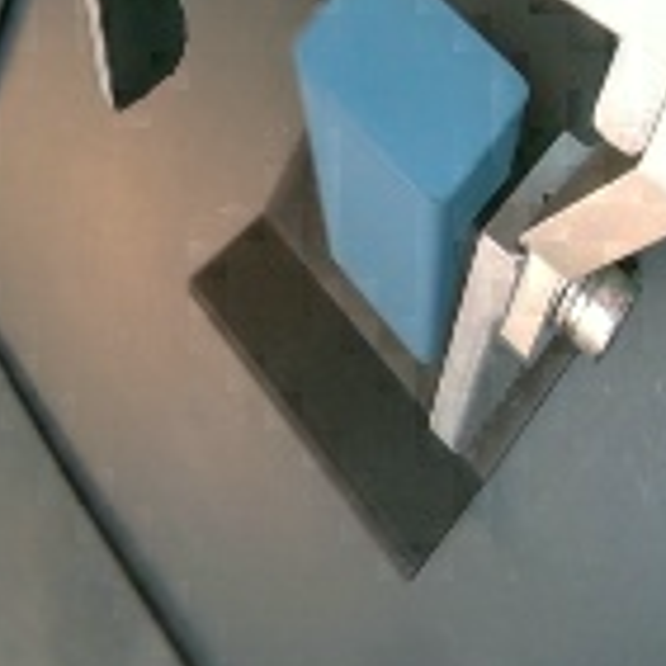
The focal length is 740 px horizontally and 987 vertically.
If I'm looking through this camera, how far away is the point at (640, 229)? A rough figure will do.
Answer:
about 4 in
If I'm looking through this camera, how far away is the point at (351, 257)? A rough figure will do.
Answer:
about 10 in
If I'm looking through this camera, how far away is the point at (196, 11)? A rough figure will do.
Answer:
about 13 in
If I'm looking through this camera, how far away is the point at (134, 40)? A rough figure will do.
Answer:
about 6 in
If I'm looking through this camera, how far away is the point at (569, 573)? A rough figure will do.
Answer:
about 11 in
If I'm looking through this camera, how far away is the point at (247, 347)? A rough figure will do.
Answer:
about 11 in
